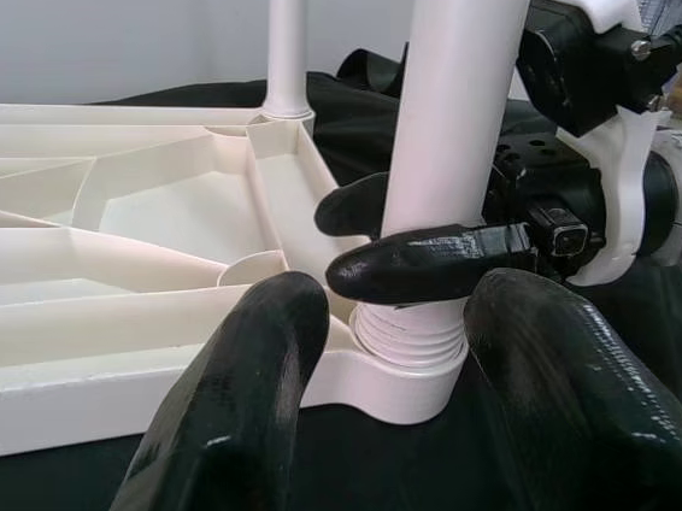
Distance of pixel (x=242, y=262) from the lens?
A. 0.47 m
B. 0.22 m
B
Distance of pixel (x=633, y=252) from the lens?
A. 0.31 m
B. 0.18 m
B
Distance of pixel (x=199, y=194) from the lens?
A. 0.33 m
B. 0.55 m
C. 0.92 m
A
